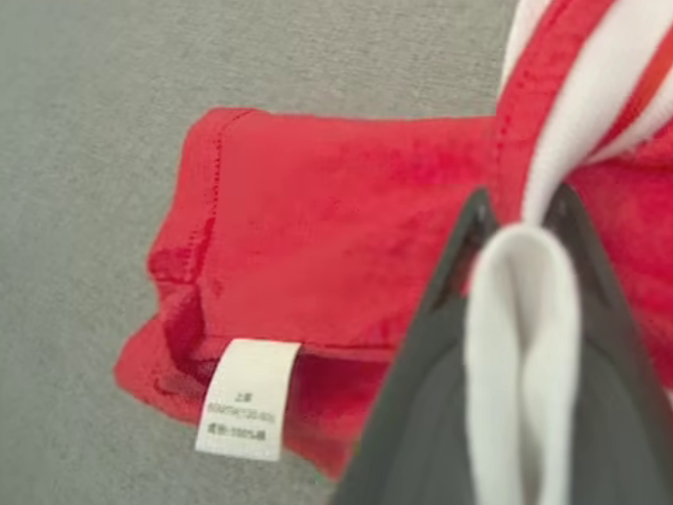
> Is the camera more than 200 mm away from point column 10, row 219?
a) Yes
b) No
a
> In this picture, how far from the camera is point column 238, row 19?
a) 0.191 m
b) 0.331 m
b
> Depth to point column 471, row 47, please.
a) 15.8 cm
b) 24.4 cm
b
